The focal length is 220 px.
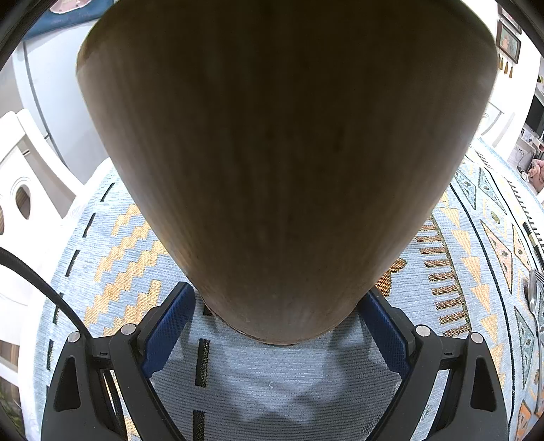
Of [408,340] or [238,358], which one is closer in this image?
[408,340]

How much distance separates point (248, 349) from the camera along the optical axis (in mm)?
101

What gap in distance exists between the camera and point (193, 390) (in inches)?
3.12

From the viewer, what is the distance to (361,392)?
0.08 metres

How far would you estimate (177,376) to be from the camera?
83 millimetres

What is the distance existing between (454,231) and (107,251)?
0.30m

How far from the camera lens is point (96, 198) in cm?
17.8

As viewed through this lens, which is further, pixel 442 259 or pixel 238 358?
pixel 442 259

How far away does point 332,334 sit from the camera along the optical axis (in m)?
0.11

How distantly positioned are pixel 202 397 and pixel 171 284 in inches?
2.92

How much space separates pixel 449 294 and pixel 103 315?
25.0 centimetres

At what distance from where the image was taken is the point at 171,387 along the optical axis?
7.9 cm

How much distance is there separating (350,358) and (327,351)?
0.01m

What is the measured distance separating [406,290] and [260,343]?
9.9cm

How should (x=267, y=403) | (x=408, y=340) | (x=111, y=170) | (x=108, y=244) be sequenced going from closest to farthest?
(x=408, y=340) → (x=267, y=403) → (x=108, y=244) → (x=111, y=170)

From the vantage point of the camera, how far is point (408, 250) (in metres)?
0.14

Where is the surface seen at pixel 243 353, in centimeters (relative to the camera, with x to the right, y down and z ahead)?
(-1.6, 7.1, 10.0)

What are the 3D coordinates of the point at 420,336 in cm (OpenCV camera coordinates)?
(5.8, 4.5, 6.0)

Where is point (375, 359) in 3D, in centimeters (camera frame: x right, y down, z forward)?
(5.8, 7.9, 9.4)

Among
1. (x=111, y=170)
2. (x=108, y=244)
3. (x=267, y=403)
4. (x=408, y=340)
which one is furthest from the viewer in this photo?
(x=111, y=170)

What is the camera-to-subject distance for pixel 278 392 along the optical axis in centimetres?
8.7

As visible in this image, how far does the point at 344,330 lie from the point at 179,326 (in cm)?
9.0

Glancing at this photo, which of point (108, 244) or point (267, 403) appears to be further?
point (108, 244)
